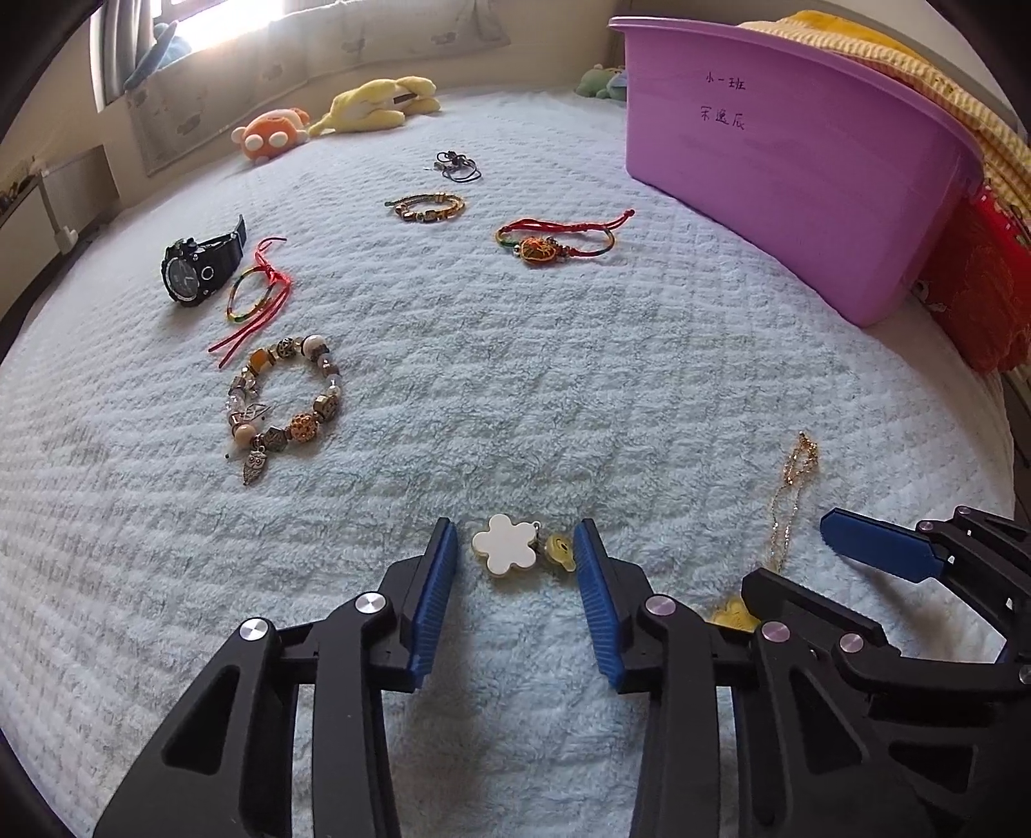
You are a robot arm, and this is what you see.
The vector from the white flower charm at pixel [506, 545] to the black watch at pixel [194, 269] has a length of 28.1 centimetres.
The width of the white flower charm at pixel [506, 545] is 1.8 centimetres.
